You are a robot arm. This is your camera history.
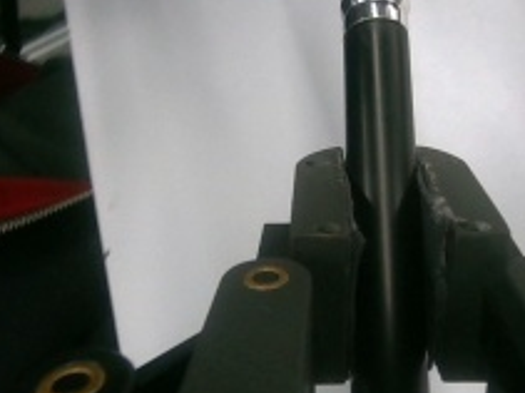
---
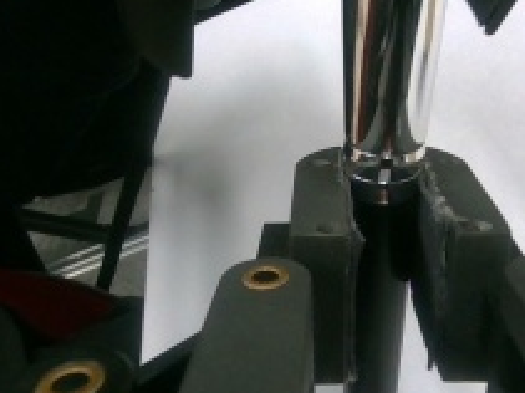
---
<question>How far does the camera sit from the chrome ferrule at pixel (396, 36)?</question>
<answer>About 77mm.</answer>
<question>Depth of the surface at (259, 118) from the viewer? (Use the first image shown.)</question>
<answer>About 212mm.</answer>
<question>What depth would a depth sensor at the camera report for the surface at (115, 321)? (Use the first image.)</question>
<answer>About 203mm.</answer>
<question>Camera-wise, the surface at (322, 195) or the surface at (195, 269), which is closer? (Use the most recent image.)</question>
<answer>The surface at (322, 195).</answer>
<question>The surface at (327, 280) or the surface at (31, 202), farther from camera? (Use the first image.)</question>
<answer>The surface at (31, 202).</answer>
